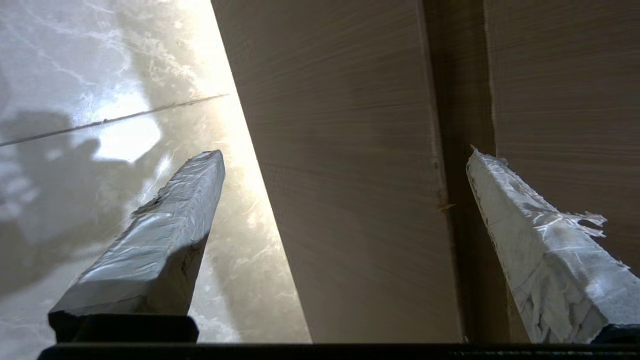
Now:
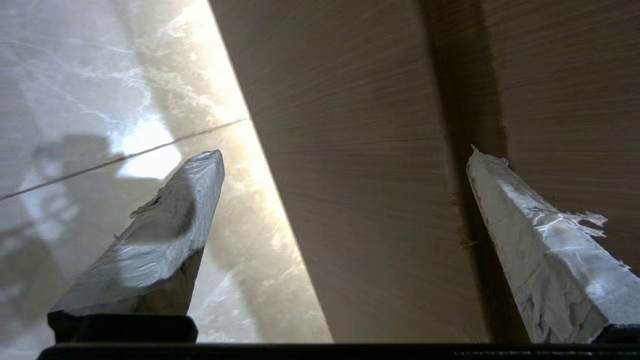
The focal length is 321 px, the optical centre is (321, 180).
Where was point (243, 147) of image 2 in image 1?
[224, 122]
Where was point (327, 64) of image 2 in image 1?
[319, 29]
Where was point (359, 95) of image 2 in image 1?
[348, 61]
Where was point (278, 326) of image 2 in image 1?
[249, 305]
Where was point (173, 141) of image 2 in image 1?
[152, 110]
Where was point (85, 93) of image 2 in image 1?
[59, 50]
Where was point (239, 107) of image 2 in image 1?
[223, 81]
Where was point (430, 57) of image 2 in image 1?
[419, 21]
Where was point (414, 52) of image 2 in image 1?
[405, 16]
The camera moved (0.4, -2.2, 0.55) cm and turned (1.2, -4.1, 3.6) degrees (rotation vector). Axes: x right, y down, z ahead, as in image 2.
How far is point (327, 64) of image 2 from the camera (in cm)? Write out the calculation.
Match in image 1: (319, 29)
Lens distortion: small
Corrected for the turn = (319, 29) rotated by (-1.2, 4.1, -3.6) degrees = (333, 37)
Shift in y = 37 − 64 = -27 px
Pixels from centre = 37 − 180 = -143 px
Depth = (focal length × move down − pixels from centre × move ahead) / shift = (321 × (-2.2) − (-143) × 0.55) / (-27) = (-706.2 − (-78.65)) / (-27) = -627.55 / (-27) = 23.2 cm
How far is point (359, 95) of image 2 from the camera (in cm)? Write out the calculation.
Match in image 1: (348, 61)
Lens distortion: small
Corrected for the turn = (348, 61) rotated by (-1.2, 4.1, -3.6) degrees = (364, 66)
Shift in y = 66 − 95 = -29 px
Pixels from centre = 66 − 180 = -114 px
Depth = (focal length × move down − pixels from centre × move ahead) / shift = (321 × (-2.2) − (-114) × 0.55) / (-29) = (-706.2 − (-62.7)) / (-29) = -643.5 / (-29) = 22.2 cm
